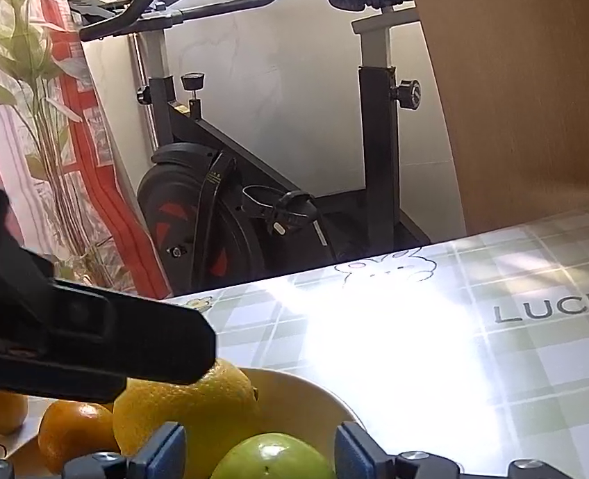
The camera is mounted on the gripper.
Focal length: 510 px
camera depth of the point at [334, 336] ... 31.1 centimetres.
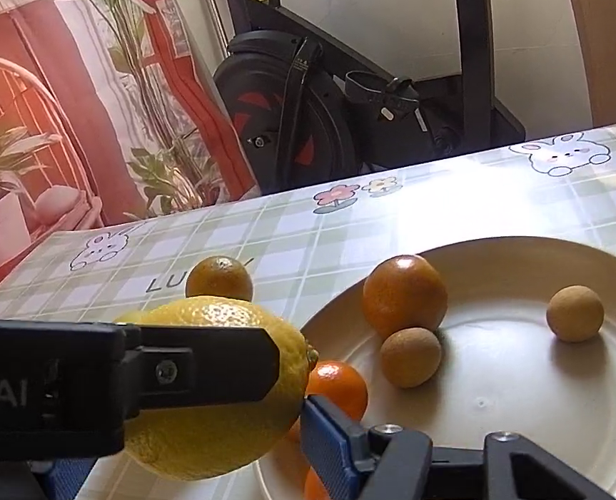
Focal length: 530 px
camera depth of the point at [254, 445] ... 12.2 centimetres.
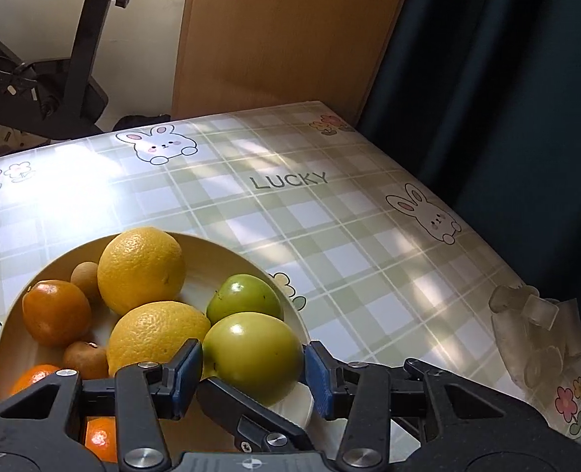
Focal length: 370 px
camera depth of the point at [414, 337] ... 28.4 centimetres.
